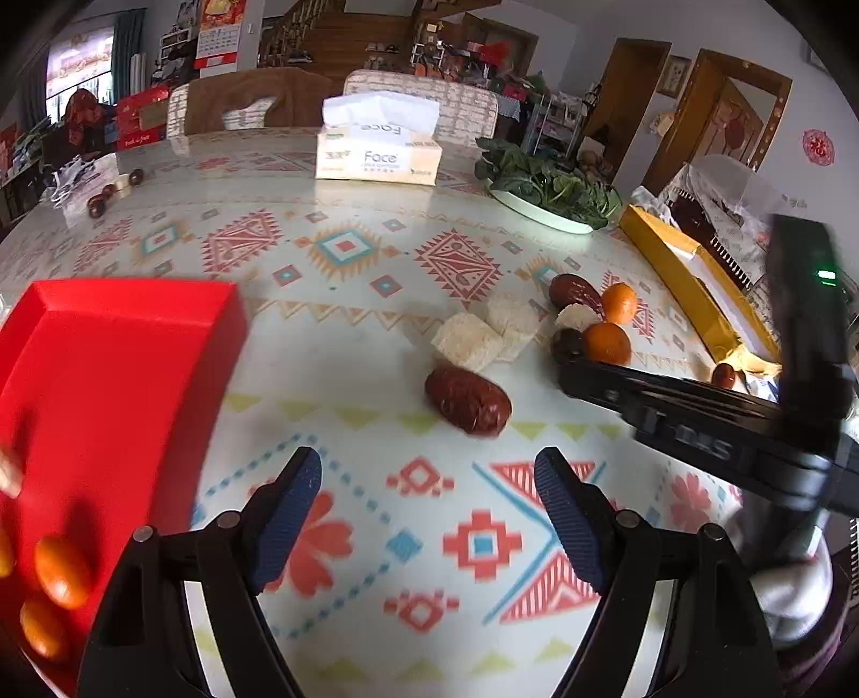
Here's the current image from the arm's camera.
Q1. In which direction, left or right, would the orange located at [606, 342] need to slide to be horizontally centred in this wrist-camera image?
A1. Left

Q2. Taking the dark wrinkled fruit located at [470, 401] as the fixed target, in which direction, right or left, must the orange located at [606, 342] travel within the frame?
A2. Left

Q3. Is the dark wrinkled fruit located at [470, 401] broader than 1cm?
A3. Yes

